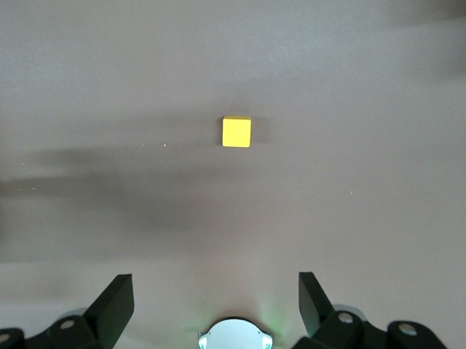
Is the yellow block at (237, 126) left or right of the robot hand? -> right
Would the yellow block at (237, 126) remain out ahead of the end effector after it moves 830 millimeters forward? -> no
